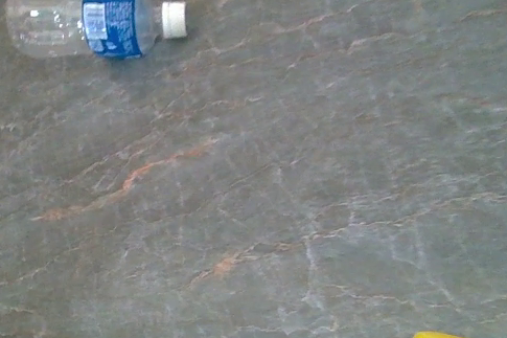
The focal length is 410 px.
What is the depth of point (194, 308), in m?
0.292
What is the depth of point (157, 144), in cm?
35.5
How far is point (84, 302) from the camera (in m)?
0.321
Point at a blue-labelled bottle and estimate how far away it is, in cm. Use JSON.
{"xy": [107, 20], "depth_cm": 35.3}
